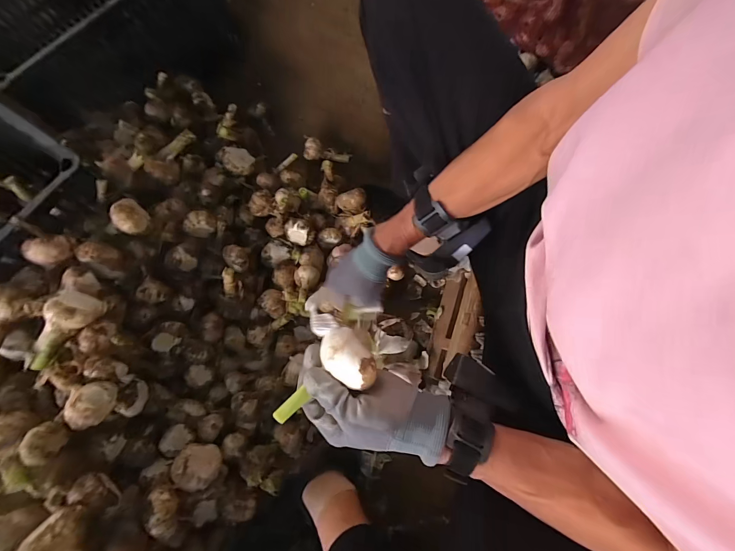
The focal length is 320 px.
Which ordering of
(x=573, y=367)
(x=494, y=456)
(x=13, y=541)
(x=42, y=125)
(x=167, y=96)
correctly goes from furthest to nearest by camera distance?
(x=167, y=96)
(x=42, y=125)
(x=13, y=541)
(x=494, y=456)
(x=573, y=367)

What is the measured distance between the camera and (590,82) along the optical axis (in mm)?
226

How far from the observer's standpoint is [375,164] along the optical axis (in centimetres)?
77.7

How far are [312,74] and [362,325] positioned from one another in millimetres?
643

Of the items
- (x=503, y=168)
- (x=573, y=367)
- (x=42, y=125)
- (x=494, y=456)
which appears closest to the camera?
(x=573, y=367)

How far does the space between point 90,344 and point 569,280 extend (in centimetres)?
57.0

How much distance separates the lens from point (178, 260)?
1.747 feet

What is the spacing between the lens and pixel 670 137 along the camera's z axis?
6.05 inches

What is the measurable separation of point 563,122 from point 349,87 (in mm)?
706

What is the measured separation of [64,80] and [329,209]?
0.519 meters

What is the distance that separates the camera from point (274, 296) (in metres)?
0.585

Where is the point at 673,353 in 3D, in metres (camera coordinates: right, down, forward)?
(0.141, 0.036, 0.147)

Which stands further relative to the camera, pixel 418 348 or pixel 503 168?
pixel 418 348

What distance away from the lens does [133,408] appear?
1.485ft

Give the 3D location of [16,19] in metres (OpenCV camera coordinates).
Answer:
(-0.725, -0.530, 0.661)

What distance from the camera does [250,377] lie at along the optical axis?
583 millimetres

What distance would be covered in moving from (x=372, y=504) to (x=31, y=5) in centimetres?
120.6

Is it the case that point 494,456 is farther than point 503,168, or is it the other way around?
point 503,168

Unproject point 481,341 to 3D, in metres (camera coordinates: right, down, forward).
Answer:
(0.157, 0.091, 0.439)

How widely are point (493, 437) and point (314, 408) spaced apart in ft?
0.517

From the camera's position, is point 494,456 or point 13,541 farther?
point 13,541

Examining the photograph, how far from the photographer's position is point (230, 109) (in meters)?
0.637

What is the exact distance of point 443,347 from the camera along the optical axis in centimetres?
58.0
